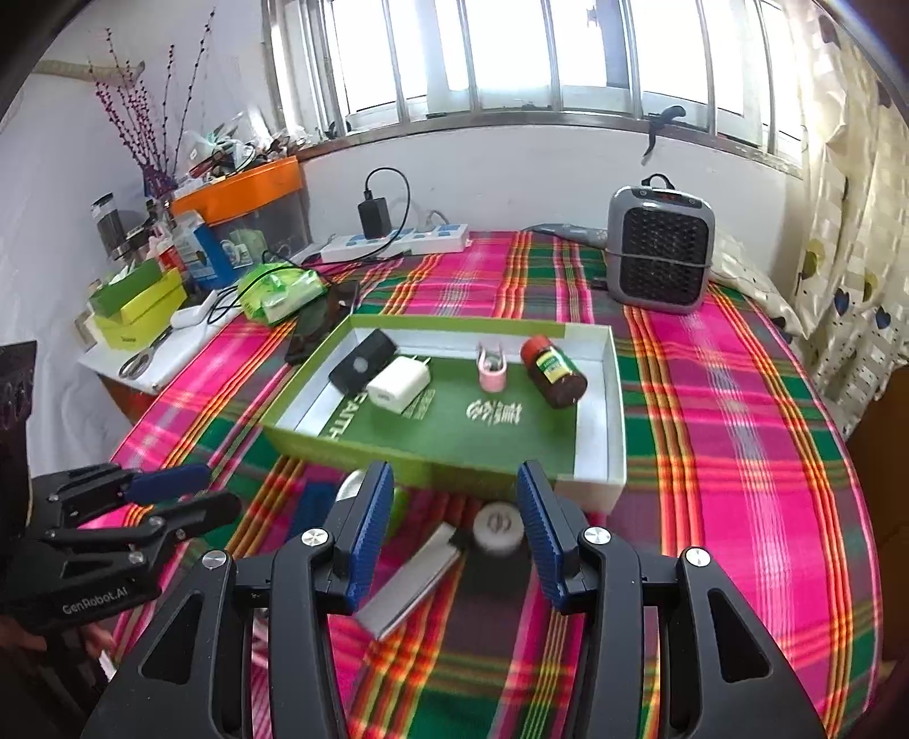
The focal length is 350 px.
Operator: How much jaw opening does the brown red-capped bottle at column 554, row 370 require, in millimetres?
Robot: 31 millimetres, roughly.
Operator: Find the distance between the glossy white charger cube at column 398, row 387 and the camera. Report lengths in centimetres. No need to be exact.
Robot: Estimated at 25 centimetres.
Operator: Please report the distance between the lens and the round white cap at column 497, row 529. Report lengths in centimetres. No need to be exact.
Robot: 17 centimetres or so.
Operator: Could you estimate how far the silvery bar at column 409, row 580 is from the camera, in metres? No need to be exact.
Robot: It's about 0.16 metres away.
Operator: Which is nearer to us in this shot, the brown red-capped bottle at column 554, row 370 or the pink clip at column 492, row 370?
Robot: The brown red-capped bottle is the nearer one.
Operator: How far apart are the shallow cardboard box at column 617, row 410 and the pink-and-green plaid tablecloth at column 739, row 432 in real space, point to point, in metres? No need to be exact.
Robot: ~0.12 metres
